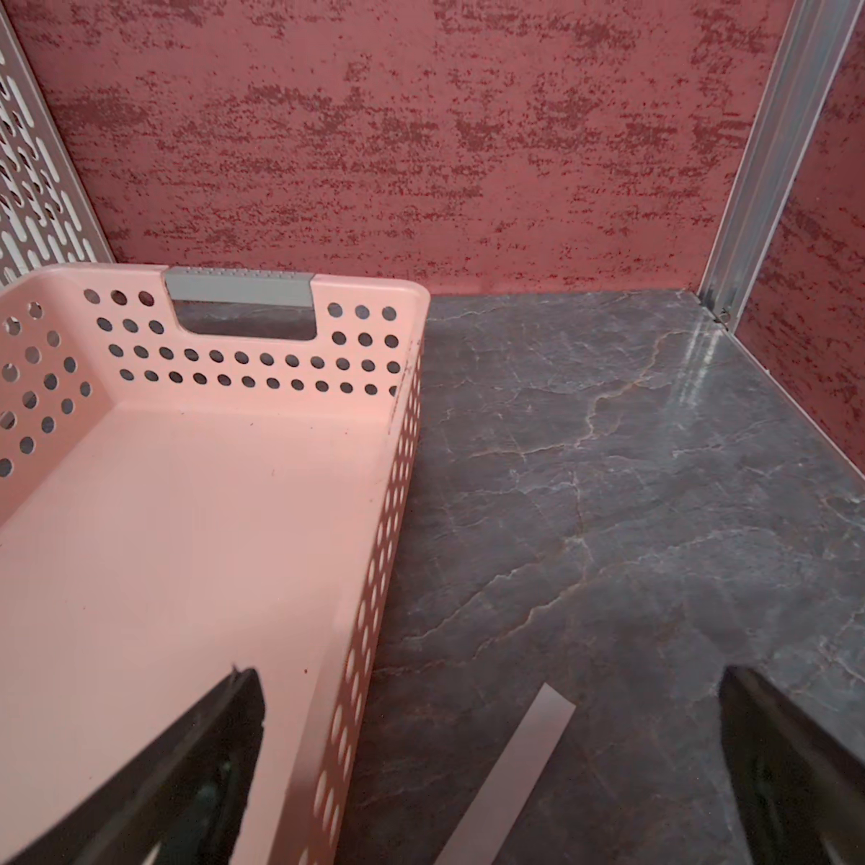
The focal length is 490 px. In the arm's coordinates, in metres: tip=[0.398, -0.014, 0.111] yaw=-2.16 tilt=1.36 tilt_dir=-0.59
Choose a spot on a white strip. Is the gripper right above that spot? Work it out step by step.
White strip: pixel (518, 763)
Where the gripper would land: (494, 852)
Gap right in the picture: about 0.009 m
Gap up in the picture: about 0.024 m
Picture right, in the arm's axes = (cos(yaw), sin(yaw)) = (cos(-2.16), sin(-2.16)) = (-0.556, -0.831)
Picture up, in the arm's axes = (-sin(yaw), cos(yaw)) = (0.831, -0.556)
Move = gap right * picture right + gap up * picture up = 0.009 * (-0.556, -0.831) + 0.024 * (0.831, -0.556) = (0.015, -0.021) m
Goal = tip + move = (0.398, -0.014) + (0.015, -0.021) = (0.413, -0.035) m
Distance to move = sqrt(0.015^2 + (-0.021)^2) = 0.026 m
Lined up (within 0.02 m)? 0.026 >= 0.02, so no
